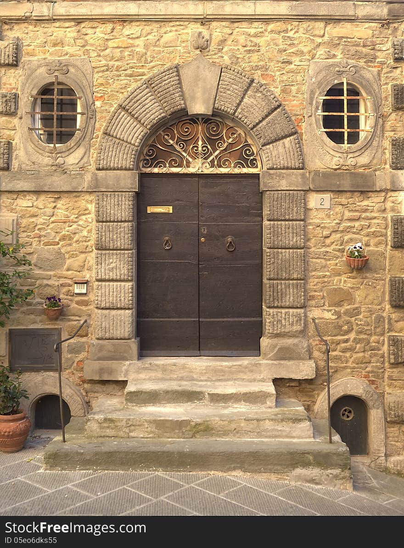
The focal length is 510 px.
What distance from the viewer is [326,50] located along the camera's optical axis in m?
5.95

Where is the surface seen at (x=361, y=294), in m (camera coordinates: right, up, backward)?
(1.87, -0.24, -5.97)

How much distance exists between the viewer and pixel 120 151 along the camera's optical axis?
588 cm

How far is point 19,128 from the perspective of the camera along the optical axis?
19.5 feet

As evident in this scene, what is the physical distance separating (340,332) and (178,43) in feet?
12.6

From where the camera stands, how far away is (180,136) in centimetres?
607

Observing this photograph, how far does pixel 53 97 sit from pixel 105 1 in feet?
4.15

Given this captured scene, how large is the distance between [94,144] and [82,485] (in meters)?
3.66

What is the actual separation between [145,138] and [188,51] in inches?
44.0

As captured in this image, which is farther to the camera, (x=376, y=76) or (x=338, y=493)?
(x=376, y=76)

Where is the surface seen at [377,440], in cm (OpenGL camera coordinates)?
(203, -193, -591)

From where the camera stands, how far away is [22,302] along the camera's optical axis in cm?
568

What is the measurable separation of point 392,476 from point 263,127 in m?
4.22

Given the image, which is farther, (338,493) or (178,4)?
(178,4)

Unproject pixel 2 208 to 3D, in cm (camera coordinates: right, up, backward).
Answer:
(-231, 76, -593)

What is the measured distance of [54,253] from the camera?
5930 millimetres

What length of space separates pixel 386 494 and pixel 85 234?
418 cm

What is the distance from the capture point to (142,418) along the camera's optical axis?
16.7 feet

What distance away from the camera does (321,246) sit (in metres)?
5.96

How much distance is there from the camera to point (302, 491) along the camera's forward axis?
458cm

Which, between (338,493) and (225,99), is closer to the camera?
(338,493)
